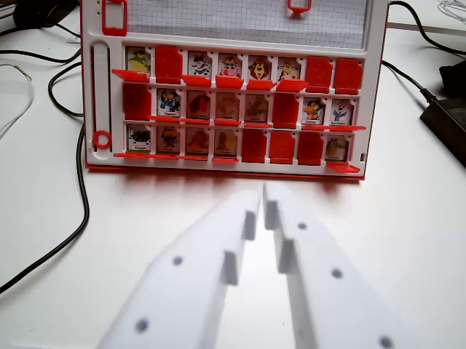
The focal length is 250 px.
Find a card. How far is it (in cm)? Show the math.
Location: (256, 112)
Edge pixels: (255, 121), (257, 94)
Span in pixels = √((257 - 255)² + (121 - 94)²) = 27 px
Real span ≈ 2.9 cm
Depth = focal length · real span / span in pixels = 250 · 2.9 / 27 = 26.9 cm
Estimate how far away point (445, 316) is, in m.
0.210
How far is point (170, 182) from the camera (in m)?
0.278
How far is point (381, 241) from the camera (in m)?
0.250
